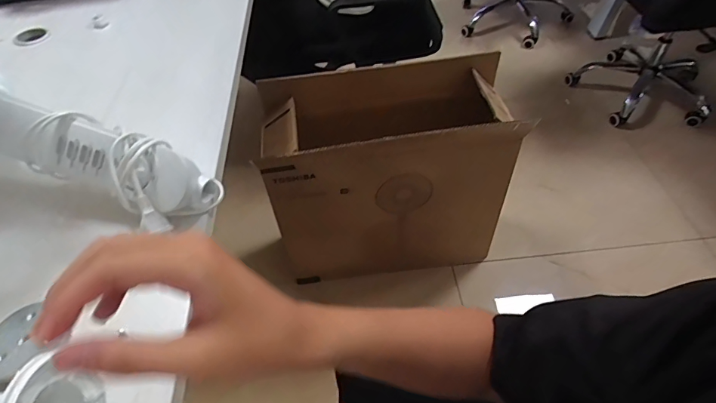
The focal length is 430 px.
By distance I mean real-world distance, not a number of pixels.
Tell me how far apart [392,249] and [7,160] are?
0.894m

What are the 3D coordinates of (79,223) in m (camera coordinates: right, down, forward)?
(-0.344, 0.027, 0.526)

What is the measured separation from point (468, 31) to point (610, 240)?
1.057m

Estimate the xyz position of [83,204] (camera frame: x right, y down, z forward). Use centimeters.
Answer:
(-35.1, 0.4, 54.4)

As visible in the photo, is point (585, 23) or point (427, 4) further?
point (585, 23)

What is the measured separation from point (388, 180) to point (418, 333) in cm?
66.2

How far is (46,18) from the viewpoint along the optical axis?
0.863 m

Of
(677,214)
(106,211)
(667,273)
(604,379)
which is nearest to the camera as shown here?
(604,379)

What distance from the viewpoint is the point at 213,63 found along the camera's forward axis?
2.528 ft

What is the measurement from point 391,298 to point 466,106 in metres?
0.625

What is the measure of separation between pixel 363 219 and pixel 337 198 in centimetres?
11.2

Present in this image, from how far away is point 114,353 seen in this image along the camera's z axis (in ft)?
0.669

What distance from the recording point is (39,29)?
2.765 feet

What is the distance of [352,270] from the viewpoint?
4.167ft

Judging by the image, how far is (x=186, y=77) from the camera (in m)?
0.767

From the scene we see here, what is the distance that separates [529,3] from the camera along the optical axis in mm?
1656

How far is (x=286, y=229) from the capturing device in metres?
1.111

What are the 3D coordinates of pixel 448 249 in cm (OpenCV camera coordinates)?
(26.6, 14.1, 125.6)

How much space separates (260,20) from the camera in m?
1.523

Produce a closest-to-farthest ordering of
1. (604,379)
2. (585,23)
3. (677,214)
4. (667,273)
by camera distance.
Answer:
(604,379) < (667,273) < (677,214) < (585,23)

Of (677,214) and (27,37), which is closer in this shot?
(27,37)

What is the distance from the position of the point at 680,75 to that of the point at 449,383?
1.451 meters

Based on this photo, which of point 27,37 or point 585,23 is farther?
point 585,23
